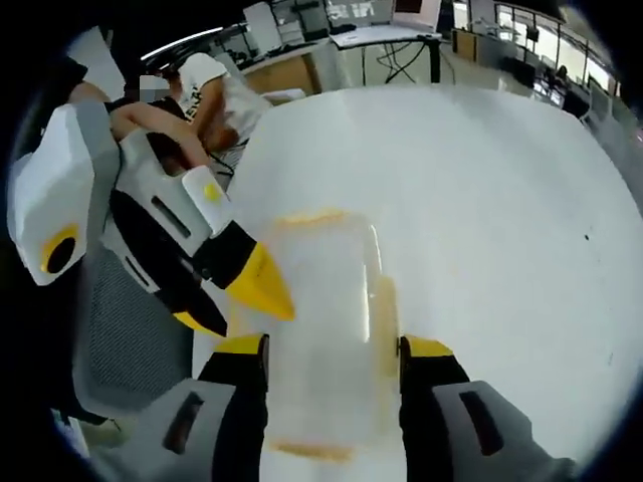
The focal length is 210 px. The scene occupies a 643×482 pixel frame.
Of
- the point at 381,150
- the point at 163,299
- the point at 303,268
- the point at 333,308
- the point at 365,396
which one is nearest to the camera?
the point at 163,299

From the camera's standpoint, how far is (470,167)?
240 mm

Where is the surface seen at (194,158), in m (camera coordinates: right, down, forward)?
(-0.066, -0.043, 0.083)

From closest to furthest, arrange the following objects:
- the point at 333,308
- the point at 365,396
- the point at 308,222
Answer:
the point at 365,396 → the point at 333,308 → the point at 308,222

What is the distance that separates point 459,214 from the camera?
0.695 ft

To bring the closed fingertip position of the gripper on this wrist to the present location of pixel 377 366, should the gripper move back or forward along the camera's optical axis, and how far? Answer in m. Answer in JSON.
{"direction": "forward", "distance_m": 0.036}

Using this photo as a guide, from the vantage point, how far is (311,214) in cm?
26.0

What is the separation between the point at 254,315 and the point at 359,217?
6.36 inches

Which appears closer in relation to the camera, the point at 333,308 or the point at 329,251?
the point at 333,308

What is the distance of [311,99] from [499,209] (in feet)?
1.590

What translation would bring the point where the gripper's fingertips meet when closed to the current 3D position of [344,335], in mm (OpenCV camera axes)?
(2, 29, 56)

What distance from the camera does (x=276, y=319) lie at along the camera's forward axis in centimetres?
20.6

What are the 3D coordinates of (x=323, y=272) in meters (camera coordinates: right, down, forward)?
(-0.006, 0.029, 0.220)

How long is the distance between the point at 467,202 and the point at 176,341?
1.397 ft

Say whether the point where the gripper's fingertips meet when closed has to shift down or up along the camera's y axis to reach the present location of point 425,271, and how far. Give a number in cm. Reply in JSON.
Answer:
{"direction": "up", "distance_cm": 2.9}

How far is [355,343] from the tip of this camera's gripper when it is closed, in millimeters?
62

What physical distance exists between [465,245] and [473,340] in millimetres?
100

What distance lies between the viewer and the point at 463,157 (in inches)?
9.89

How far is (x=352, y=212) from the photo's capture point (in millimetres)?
247

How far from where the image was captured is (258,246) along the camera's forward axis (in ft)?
0.319

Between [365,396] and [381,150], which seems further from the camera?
[381,150]

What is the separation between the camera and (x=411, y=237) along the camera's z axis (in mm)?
214

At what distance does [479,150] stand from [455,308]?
0.257 metres

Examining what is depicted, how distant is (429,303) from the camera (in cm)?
17.8

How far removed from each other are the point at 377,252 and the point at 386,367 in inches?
4.49

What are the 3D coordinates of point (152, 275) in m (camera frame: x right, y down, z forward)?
(-0.114, 0.020, 0.101)
